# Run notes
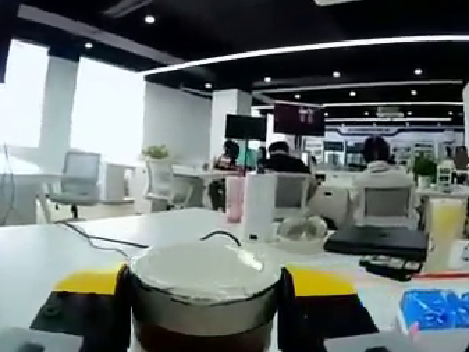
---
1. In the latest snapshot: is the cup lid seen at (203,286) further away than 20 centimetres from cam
no
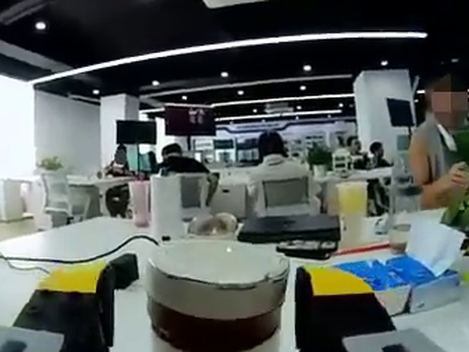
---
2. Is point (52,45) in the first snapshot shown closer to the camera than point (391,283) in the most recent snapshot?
no
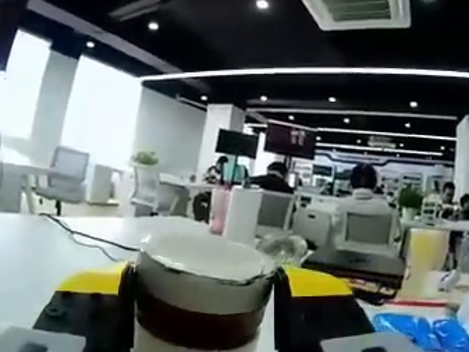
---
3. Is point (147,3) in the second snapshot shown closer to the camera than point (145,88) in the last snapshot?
yes
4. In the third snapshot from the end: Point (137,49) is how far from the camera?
447 centimetres
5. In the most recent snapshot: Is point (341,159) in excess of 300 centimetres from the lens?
yes
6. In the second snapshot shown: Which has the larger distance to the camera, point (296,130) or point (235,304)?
point (296,130)
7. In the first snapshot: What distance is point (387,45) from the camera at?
388 centimetres
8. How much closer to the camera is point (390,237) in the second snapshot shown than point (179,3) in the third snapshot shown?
247 centimetres
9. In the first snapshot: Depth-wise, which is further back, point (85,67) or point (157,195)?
point (85,67)
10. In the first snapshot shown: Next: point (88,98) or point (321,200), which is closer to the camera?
point (321,200)
